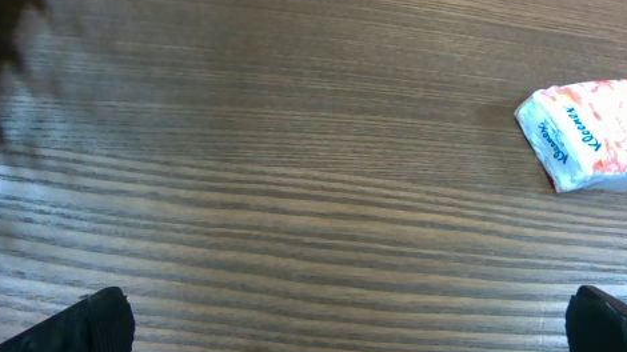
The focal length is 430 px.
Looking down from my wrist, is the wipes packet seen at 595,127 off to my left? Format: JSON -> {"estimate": false}
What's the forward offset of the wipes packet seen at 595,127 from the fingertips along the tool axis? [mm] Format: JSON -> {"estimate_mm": 140}
